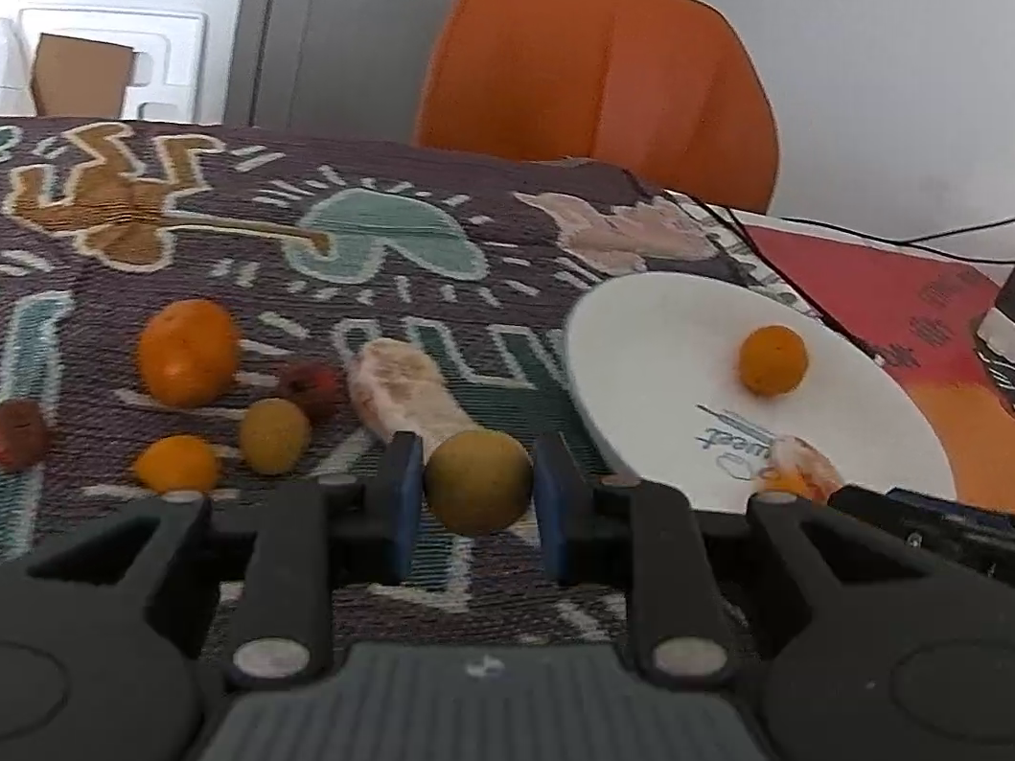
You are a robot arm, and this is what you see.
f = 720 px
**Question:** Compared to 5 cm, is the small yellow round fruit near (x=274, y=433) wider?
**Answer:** Nope.

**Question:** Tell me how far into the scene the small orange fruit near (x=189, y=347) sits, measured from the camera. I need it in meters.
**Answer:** 0.247 m.

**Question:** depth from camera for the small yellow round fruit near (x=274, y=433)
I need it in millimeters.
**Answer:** 238 mm.

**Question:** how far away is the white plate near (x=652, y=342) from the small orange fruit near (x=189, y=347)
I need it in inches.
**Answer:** 8.7 in.

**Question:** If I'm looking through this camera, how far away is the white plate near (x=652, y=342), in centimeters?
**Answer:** 35.2 cm.

